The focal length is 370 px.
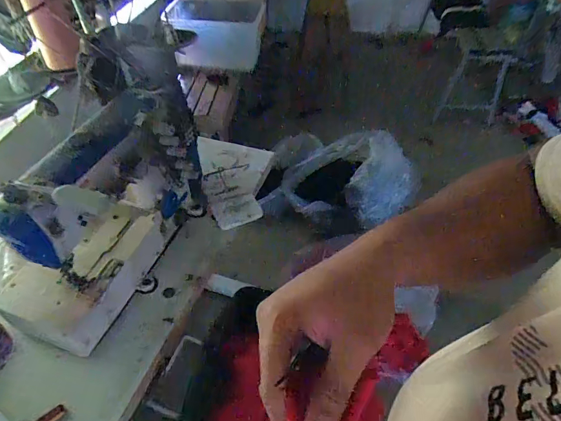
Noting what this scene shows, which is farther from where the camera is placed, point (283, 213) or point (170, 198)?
point (283, 213)

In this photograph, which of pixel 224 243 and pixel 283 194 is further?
pixel 283 194

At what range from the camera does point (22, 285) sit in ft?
2.185

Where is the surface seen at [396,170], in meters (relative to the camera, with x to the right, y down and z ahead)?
(0.488, -0.168, 1.598)

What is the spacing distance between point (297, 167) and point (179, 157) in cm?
92.4

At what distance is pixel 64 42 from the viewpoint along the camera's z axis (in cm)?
79.9

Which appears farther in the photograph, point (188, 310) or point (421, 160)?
point (421, 160)

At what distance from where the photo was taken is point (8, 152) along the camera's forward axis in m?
0.930

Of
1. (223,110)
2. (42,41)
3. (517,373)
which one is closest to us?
(517,373)

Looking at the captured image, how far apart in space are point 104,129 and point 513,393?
638 millimetres

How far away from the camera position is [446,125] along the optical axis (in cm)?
152.7

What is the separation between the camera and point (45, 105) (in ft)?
2.687

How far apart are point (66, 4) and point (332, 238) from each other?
1.211 metres

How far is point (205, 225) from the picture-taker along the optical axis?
0.898 metres

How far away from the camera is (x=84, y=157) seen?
60.6 centimetres

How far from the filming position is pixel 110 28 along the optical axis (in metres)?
0.856

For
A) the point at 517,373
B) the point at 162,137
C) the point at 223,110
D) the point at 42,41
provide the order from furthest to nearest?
the point at 223,110, the point at 42,41, the point at 162,137, the point at 517,373

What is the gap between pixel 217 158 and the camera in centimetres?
106.5

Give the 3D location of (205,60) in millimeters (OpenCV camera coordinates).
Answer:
(-350, -699, 1721)

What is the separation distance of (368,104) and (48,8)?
1.183 meters

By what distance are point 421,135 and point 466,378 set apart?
4.479 feet

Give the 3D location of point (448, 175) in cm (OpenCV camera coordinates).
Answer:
(73.2, -15.2, 166.9)

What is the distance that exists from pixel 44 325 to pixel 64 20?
2.025 ft
